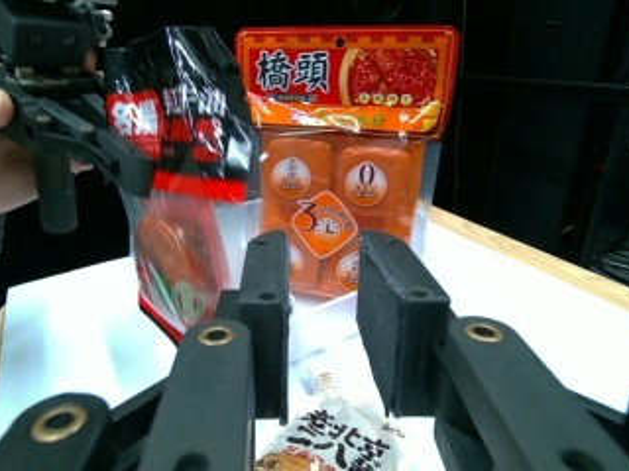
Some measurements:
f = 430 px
Query: the depth at the spot at pixel (366, 242)?
[A] 0.102 m
[B] 0.053 m
Result: [A] 0.102 m
Query: the depth at the spot at pixel (362, 81)?
[A] 0.595 m
[B] 0.359 m
Result: [B] 0.359 m
Query: the depth at the spot at pixel (490, 207)?
[A] 1.637 m
[B] 0.982 m
[C] 2.728 m
Result: [A] 1.637 m
